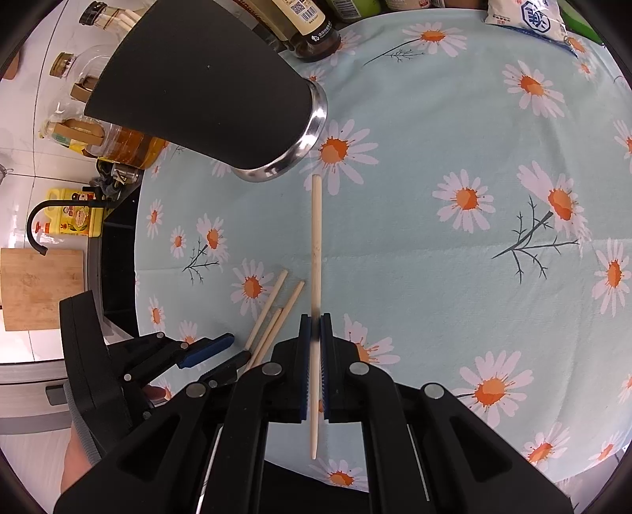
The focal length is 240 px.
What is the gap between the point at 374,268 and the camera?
158 mm

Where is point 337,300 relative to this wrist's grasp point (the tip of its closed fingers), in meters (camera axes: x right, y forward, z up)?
(0.016, 0.041, 0.010)

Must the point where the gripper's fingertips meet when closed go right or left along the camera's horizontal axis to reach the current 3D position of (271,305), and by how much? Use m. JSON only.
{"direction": "left", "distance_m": 0.036}

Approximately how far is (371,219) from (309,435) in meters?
0.19

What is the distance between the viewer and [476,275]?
0.410ft

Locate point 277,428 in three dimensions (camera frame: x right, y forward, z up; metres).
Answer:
(-0.035, 0.195, -0.161)

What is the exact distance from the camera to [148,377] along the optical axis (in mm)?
149

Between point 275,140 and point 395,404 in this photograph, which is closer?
point 395,404

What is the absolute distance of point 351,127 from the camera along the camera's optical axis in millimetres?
166

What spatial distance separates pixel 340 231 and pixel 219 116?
0.12 metres

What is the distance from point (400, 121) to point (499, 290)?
0.440 feet

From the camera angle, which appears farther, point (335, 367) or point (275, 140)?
point (275, 140)

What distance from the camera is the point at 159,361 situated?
0.16 meters

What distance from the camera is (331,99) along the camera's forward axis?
0.17 metres

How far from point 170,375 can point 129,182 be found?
0.42 metres

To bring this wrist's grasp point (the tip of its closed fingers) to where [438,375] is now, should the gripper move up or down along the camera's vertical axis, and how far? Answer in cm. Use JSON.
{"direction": "down", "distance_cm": 3.8}

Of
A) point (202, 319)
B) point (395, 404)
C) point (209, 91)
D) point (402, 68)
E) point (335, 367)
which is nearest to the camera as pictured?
point (395, 404)

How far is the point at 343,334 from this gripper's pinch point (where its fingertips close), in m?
0.04

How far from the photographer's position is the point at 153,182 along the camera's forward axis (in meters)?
0.33

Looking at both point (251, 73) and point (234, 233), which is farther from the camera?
point (234, 233)

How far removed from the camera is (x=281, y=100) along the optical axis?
144 mm

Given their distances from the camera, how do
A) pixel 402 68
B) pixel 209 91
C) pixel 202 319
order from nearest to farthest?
pixel 209 91 < pixel 402 68 < pixel 202 319

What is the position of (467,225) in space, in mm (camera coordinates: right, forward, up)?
(96, 128, 23)

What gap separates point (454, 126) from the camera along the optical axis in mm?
129

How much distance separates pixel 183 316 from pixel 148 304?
120 mm

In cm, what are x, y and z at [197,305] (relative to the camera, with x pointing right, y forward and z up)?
(-13.2, 25.1, -4.9)

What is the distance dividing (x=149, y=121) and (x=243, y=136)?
69 mm
